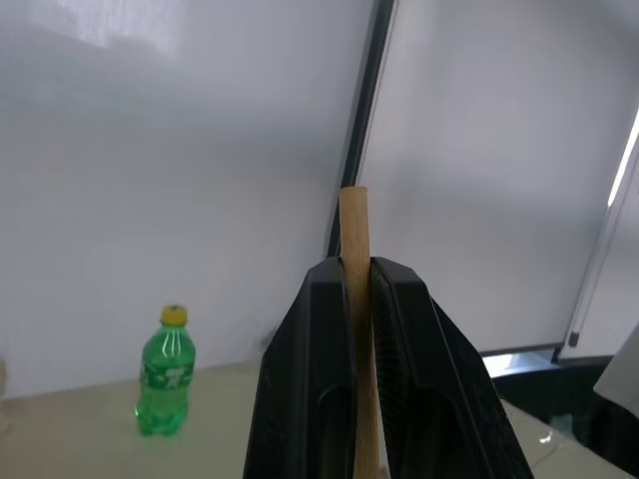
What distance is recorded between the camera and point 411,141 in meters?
0.836

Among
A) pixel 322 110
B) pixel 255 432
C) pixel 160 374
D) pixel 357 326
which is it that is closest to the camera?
pixel 255 432

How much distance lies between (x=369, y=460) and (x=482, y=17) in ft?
3.111

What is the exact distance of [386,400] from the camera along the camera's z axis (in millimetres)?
71

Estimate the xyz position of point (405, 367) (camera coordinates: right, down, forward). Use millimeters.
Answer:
(14, 20, 62)

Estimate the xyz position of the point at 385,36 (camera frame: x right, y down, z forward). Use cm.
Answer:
(12.9, -39.6, 75.3)

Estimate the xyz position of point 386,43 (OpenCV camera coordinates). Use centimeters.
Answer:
(13.2, -38.4, 75.6)

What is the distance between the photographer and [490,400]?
0.061 meters

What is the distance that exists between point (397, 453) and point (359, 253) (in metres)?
0.044

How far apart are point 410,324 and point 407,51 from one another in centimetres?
82.5

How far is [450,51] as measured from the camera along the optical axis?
809mm

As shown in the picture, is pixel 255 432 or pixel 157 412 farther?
pixel 157 412

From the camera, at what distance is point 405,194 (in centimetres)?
86.8

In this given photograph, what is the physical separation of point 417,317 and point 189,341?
1.542 ft

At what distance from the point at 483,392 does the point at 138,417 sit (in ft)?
1.707

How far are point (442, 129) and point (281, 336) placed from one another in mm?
874

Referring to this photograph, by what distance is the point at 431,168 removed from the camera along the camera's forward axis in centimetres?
87.1

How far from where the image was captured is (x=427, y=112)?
831 millimetres

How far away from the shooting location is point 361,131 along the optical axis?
31.05 inches

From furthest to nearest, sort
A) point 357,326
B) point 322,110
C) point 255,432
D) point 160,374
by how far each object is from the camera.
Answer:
point 322,110 > point 160,374 > point 357,326 > point 255,432

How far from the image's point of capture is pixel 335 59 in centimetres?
73.9

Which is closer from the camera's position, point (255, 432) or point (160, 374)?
point (255, 432)

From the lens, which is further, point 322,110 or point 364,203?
point 322,110
